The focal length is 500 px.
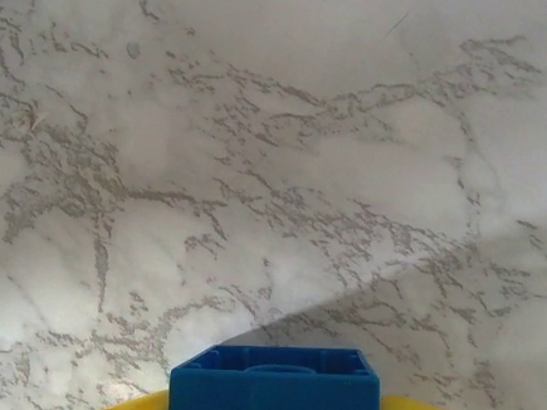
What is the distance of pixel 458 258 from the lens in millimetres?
103

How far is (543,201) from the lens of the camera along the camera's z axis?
10.3 centimetres

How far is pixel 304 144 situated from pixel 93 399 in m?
0.07

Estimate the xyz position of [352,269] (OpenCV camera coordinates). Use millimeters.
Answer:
(17, 14, 105)

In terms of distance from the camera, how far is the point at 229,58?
115 mm

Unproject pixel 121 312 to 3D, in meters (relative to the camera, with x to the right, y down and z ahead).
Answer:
(-0.033, 0.024, 0.108)

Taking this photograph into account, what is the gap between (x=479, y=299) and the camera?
0.10 meters

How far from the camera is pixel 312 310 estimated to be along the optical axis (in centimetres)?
10.4

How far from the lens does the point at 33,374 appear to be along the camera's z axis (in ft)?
0.35

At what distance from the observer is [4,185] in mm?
116

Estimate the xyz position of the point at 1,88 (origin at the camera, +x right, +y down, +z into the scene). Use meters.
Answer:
(-0.065, -0.028, 0.120)

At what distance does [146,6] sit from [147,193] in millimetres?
45

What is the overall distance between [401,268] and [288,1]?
6.6cm

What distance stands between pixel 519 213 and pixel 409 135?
0.03 metres

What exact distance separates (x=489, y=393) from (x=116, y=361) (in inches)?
3.11

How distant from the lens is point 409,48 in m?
0.11

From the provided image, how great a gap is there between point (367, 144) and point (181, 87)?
0.146 ft

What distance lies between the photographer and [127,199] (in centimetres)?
11.2
